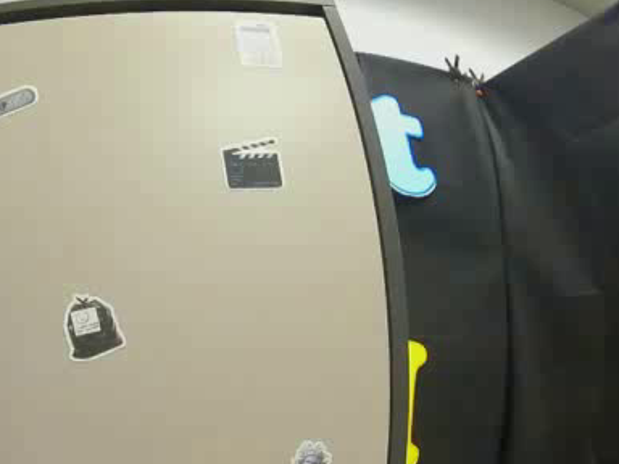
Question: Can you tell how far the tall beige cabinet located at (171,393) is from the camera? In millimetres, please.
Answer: 325 millimetres.

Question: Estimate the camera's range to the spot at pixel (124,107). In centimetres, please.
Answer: 37.8 centimetres.

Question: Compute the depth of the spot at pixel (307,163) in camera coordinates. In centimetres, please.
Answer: 41.0 centimetres.

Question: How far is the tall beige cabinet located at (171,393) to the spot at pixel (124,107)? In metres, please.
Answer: 0.250 metres.

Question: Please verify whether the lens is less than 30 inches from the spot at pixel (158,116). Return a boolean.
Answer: True

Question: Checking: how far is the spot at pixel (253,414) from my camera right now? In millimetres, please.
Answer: 339 millimetres.

